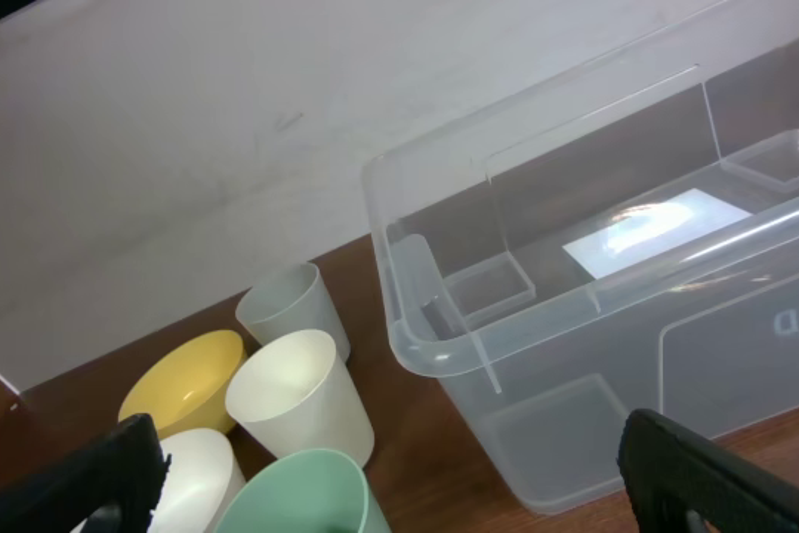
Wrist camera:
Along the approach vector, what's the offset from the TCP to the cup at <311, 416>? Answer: 13.3cm
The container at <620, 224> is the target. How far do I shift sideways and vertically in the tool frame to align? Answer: right: 19.1cm; down: 7.5cm
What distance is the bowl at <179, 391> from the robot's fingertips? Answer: 42.1cm
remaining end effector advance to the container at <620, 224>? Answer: 31.5cm
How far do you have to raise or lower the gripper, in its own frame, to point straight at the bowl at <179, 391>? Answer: down: 23.2cm
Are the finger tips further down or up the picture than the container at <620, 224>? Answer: down
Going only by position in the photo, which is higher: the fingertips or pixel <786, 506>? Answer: the fingertips
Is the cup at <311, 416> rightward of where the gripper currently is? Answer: no
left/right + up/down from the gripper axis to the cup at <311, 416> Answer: left: 4.7cm; down: 12.0cm
